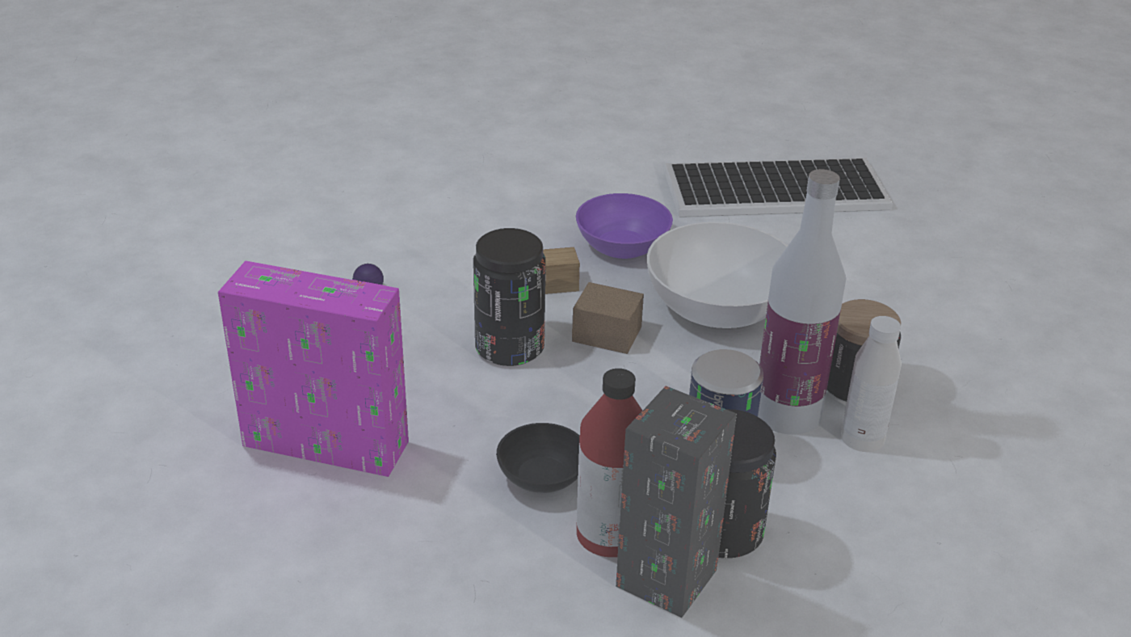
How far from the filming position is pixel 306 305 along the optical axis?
49.73 inches

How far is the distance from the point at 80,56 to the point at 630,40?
0.928 m

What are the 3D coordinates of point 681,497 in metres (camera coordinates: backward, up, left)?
(-1.135, -0.155, -0.101)

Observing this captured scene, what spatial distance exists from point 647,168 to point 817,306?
0.627 m

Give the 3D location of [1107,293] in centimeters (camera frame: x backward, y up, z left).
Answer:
(-167.1, 3.3, -69.2)

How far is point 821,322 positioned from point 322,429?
525 millimetres

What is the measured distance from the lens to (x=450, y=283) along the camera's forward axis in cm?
165.6

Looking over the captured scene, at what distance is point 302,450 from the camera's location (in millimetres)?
1374

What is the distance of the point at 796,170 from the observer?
1877 millimetres

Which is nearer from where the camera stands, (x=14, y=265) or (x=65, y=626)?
(x=65, y=626)

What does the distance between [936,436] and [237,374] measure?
752mm

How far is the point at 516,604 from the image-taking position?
1226 mm

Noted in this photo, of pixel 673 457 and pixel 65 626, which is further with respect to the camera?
pixel 65 626

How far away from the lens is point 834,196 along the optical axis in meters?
1.287

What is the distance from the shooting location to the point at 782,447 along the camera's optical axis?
1.415m

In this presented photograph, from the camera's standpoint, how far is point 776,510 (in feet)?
4.381

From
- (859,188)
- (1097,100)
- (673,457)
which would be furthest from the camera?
(1097,100)

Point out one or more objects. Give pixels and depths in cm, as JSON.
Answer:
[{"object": "bowl", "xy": [540, 457], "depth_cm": 138.7}, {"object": "bottle", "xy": [604, 463], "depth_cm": 120.8}]
